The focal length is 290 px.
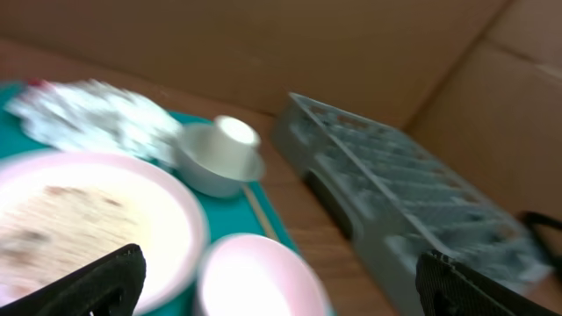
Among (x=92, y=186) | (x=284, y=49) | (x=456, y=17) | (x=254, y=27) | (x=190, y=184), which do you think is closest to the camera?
(x=92, y=186)

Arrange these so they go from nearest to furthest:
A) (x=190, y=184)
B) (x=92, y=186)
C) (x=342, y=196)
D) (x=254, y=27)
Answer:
(x=92, y=186), (x=190, y=184), (x=342, y=196), (x=254, y=27)

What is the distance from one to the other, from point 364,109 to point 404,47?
0.660 feet

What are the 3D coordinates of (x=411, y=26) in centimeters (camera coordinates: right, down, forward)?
(34.6, -35.4, 75.7)

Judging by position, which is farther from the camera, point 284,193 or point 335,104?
point 335,104

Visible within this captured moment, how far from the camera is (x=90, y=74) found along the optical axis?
46.3 centimetres

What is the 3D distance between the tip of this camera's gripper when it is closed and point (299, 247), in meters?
0.301

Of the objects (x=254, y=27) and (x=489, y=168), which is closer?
(x=254, y=27)

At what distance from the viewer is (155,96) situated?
1.680 feet

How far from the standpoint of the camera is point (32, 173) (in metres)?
0.244

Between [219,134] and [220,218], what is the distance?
0.332 feet

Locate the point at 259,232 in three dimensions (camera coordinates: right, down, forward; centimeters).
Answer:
(-2.8, 9.3, 36.3)

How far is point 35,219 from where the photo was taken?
9.00 inches

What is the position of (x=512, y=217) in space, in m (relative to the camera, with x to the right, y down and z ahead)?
(0.645, 0.163, 0.790)

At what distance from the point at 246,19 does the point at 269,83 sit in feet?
0.517

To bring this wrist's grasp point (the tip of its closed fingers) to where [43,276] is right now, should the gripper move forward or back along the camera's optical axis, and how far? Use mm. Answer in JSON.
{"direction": "forward", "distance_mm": 108}

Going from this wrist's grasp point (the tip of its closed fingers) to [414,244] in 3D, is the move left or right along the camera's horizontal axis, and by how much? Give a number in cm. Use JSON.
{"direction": "right", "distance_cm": 17.8}

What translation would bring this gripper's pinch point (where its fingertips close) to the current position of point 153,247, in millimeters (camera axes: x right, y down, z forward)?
(-120, 49, 171)

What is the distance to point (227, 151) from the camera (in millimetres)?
347

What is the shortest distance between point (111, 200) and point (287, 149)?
355 mm

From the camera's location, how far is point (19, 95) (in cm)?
32.9

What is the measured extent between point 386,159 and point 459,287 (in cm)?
70.2

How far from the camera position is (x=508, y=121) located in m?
0.823

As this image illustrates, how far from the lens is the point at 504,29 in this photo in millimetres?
852

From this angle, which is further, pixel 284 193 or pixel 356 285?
pixel 284 193

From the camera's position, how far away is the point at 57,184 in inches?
10.18
